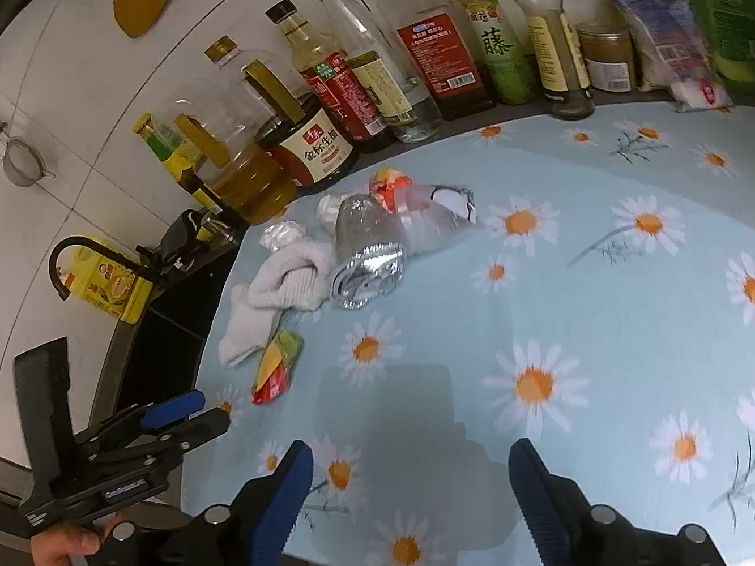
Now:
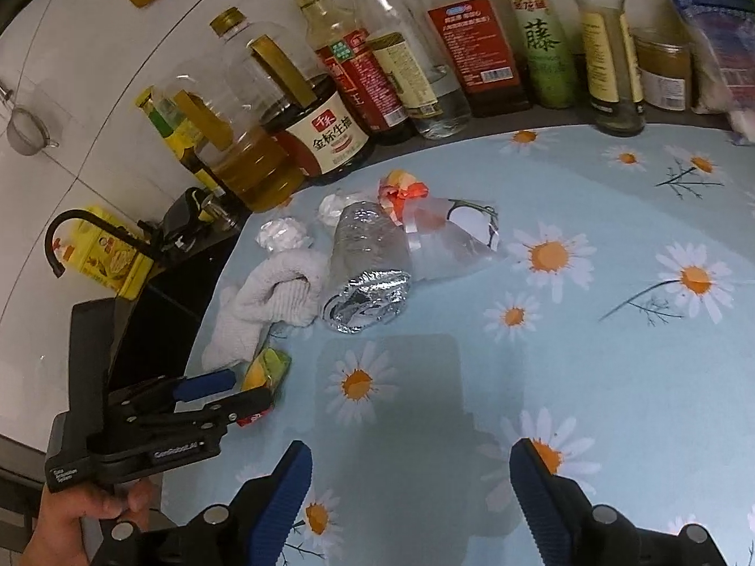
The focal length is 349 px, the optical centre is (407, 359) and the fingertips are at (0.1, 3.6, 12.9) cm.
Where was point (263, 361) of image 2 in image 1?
[279, 343]
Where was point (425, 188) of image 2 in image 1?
[409, 179]
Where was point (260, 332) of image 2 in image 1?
[273, 319]
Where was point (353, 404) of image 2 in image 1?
[364, 367]
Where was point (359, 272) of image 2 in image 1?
[362, 247]
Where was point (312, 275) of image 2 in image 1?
[319, 260]
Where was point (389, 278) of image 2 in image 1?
[388, 250]
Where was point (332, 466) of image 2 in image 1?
[350, 425]
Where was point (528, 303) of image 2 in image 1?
[507, 260]
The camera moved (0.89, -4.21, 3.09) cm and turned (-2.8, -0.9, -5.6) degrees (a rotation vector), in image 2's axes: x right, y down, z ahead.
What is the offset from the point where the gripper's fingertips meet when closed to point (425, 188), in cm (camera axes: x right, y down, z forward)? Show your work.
Same point in image 1: (409, 179)
Lens distortion: too large to triangulate
Depth by eye ≈ 24.7 cm
Right of the camera ≈ 1.4 cm
Down from the camera ≈ -13.3 cm
From the fingertips = (right, down, depth) - fingertips = (1.4, -13.3, 24.7) - (0.1, 3.6, 12.9) = (1.3, -16.9, 11.8) cm
Would closing now pinch that exact spot? no
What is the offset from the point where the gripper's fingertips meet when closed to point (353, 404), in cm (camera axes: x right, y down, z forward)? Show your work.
Same point in image 1: (364, 367)
Lens distortion: small
Corrected for the turn = (364, 367) rotated by (2.8, 0.9, 5.6) degrees = (370, 346)
Shift in y = 346 - 404 = -58 px
Pixels from centre = 346 - 359 = -13 px
Depth = (focal length × move down - pixels from centre × move ahead) / shift = (349 × (-4.21) - (-13) × 3.09) / (-58) = (-1469.29 - (-40.17)) / (-58) = -1429.12 / (-58) = 24.6 cm
Right of the camera = (x - centre x) × depth / focal length = (353 - 407) × 24.6 / 349 = -3.8 cm
Down from the camera = (y - centre y) × depth / focal length = (404 - 359) × 24.6 / 349 = 3.2 cm
From the fingertips = (right, down, depth) - fingertips = (-3.8, 3.2, 24.6) - (0.1, 3.6, 12.9) = (-3.9, -0.4, 11.7) cm
Would closing now pinch that exact spot? no
